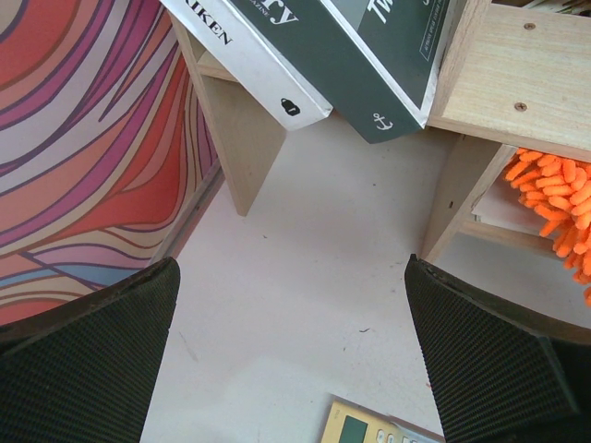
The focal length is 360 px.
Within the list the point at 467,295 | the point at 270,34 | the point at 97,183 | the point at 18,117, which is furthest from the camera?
the point at 97,183

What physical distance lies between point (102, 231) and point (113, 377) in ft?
1.251

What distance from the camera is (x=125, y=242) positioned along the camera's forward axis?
18.59 inches

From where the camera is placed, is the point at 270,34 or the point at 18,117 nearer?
the point at 270,34

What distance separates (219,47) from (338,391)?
1.160 feet

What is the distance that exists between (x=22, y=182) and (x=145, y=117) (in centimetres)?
15.8

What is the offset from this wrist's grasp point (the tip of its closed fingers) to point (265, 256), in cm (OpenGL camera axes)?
(-3.8, -2.8, -32.9)

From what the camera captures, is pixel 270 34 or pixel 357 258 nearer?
pixel 270 34

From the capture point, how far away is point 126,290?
10.4 cm

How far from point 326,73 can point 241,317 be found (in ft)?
1.060

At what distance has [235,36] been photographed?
194 millimetres

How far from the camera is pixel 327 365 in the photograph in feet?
1.339

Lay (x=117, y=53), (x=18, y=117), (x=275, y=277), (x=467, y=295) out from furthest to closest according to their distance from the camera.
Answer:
(x=275, y=277) → (x=117, y=53) → (x=18, y=117) → (x=467, y=295)

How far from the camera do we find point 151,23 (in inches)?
15.39

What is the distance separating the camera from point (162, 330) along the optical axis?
5.10 inches

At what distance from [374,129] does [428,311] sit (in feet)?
0.442

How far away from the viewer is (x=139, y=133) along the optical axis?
43.2 cm

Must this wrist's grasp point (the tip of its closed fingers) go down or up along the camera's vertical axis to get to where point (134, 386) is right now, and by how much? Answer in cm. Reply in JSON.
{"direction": "down", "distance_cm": 3.2}

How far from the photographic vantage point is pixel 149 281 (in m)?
0.118

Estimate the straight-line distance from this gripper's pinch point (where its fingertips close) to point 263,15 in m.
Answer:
0.124

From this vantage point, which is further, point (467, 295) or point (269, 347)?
point (269, 347)

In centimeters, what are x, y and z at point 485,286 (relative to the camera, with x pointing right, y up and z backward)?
(23.5, -8.1, -44.6)

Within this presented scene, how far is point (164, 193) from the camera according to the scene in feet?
1.691

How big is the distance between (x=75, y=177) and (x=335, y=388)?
1.160ft

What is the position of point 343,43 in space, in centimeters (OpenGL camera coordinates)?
(2.3, 8.8, -17.9)

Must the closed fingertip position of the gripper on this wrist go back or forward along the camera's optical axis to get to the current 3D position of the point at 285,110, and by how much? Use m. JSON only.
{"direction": "forward", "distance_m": 0.079}

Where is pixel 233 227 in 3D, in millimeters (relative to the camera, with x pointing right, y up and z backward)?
(-86, -9, -501)
